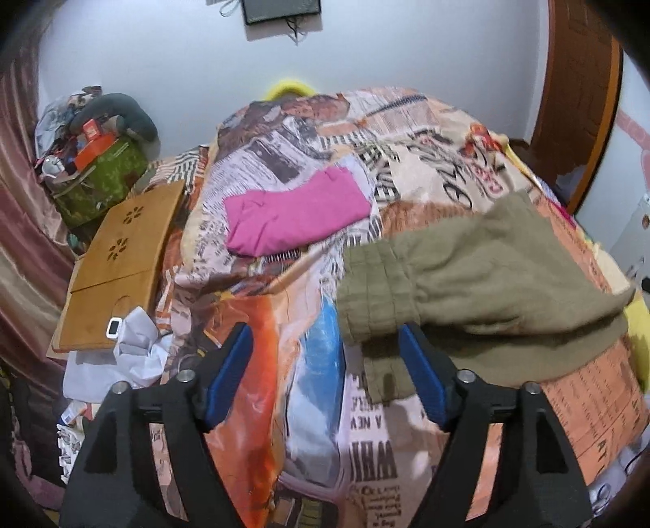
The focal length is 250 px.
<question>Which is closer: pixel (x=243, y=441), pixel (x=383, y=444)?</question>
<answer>pixel (x=383, y=444)</answer>
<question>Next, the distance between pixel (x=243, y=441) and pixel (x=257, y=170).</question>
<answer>51.6 centimeters</answer>
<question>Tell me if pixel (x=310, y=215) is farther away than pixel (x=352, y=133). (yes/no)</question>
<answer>no</answer>
